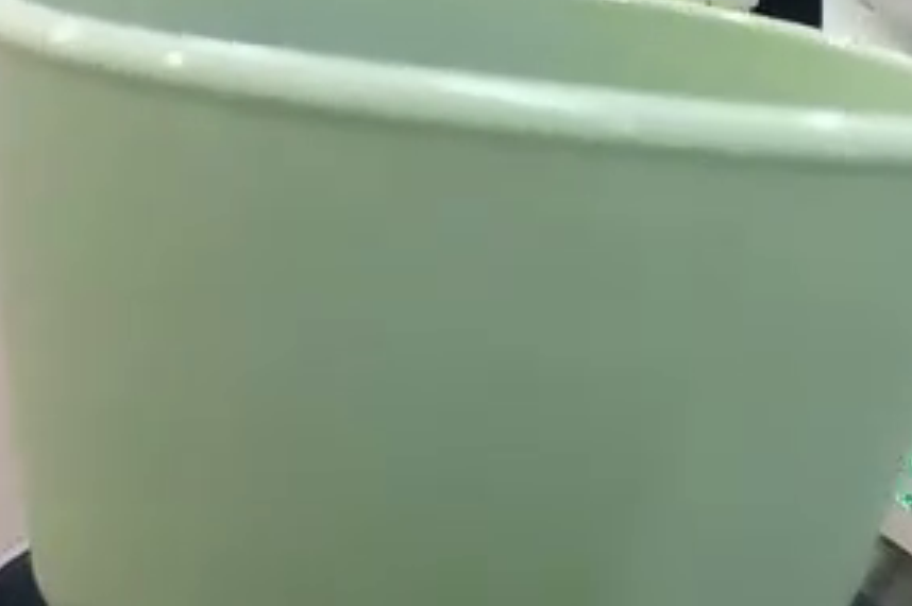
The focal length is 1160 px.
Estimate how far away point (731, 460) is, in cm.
6.3
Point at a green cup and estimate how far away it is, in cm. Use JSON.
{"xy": [470, 511], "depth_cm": 6.1}
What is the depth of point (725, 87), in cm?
10.7
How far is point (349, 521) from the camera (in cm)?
6.2
